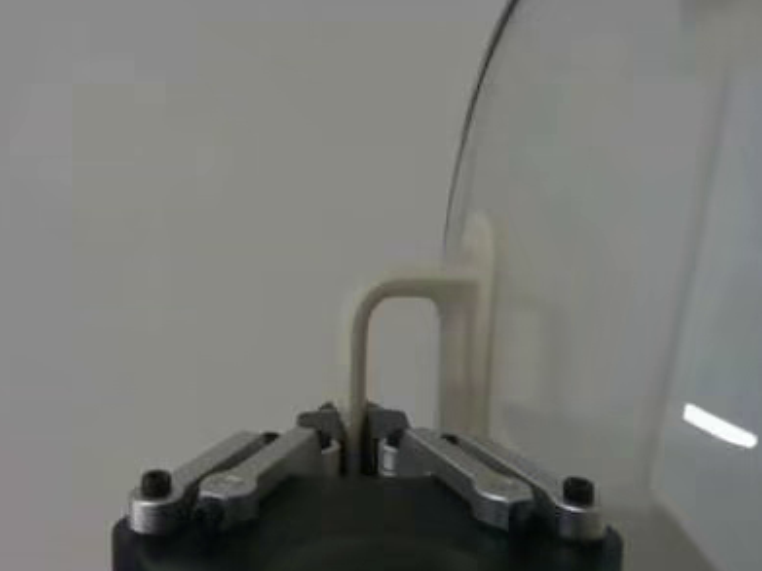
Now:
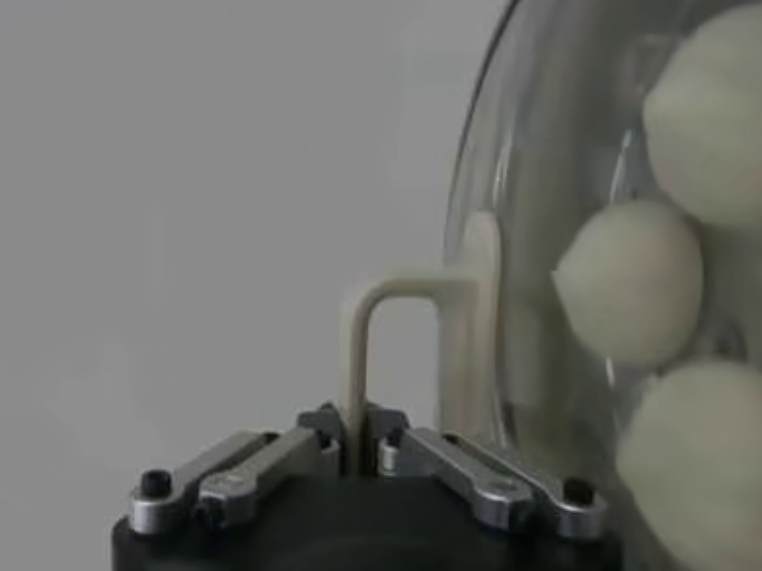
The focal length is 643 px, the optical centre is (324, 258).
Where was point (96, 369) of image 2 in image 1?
[210, 8]
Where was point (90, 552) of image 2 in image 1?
[206, 181]
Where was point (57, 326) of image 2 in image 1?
out of view
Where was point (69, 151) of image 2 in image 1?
out of view
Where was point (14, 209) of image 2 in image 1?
out of view
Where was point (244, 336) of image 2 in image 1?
out of view
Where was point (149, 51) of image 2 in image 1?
out of view
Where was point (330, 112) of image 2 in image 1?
out of view
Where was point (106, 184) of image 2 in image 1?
out of view
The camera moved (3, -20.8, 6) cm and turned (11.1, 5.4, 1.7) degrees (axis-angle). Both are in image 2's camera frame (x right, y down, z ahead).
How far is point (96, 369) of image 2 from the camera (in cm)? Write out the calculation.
Match in image 1: (210, 8)
Lens distortion: small
With the camera's turn undone = (210, 8) rotated by (-11.1, -5.4, -1.7) degrees = (149, 143)
Disparity in y = 143 - 369 = -226 px
Pixels from centre = 143 - 258 = -115 px
Depth = (focal length · move down - pixels from centre · move ahead) / disparity = (643 · (-20.8) - (-115) · 6) / (-226) = (-13374.4 - (-690)) / (-226) = -12684.4 / (-226) = 56.1 cm
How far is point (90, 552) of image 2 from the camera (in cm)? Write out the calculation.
Match in image 1: (206, 181)
Lens distortion: small
With the camera's turn undone = (206, 181) rotated by (-11.1, -5.4, -1.7) degrees = (142, 310)
Disparity in y = 310 - 552 = -242 px
Pixels from centre = 310 - 258 = 52 px
Depth = (focal length · move down - pixels from centre · move ahead) / disparity = (643 · (-20.8) - 52 · 6) / (-242) = (-13374.4 - 312) / (-242) = -13686.4 / (-242) = 56.6 cm
